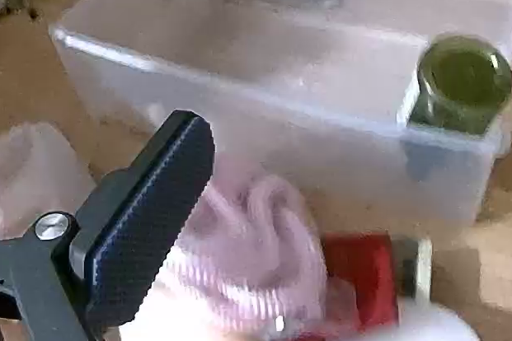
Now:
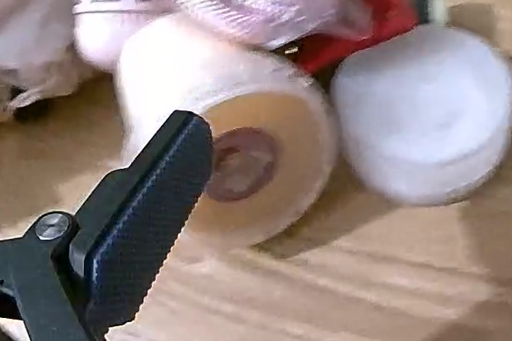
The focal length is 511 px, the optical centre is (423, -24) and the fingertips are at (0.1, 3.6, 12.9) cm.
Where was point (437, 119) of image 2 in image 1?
out of view
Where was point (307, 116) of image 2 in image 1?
out of view
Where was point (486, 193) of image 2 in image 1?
out of view
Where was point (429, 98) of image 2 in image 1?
out of view
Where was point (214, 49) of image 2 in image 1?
out of view
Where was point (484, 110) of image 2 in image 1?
out of view
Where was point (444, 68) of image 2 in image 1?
out of view
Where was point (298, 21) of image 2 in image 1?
[287, 322]
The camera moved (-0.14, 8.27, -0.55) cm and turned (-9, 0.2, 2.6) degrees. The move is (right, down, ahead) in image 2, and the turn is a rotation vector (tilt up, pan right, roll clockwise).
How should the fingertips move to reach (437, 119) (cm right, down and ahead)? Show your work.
Match in image 1: out of view, so can't triangulate
Depth ≈ 16.7 cm
Right of the camera = (x − centre x) × depth / focal length = (437 − 423) × 16.7 / 511 = 0.5 cm
Down from the camera = (y − centre y) × depth / focal length = (119 − (-24)) × 16.7 / 511 = 4.7 cm
Offset = (right, down, depth) − fingertips = (0.5, 4.7, 16.7) − (0.1, 3.6, 12.9) = (0.4, 1.1, 3.8) cm
Would closing now pinch that exact spot? no
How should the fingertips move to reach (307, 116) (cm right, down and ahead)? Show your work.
Match in image 1: out of view, so can't triangulate
Depth ≈ 15.0 cm
Right of the camera ≈ -3.5 cm
Down from the camera ≈ 4.3 cm
Offset = (right, down, depth) − fingertips = (-3.5, 4.3, 15.0) − (0.1, 3.6, 12.9) = (-3.6, 0.7, 2.1) cm
Would closing now pinch that exact spot? no
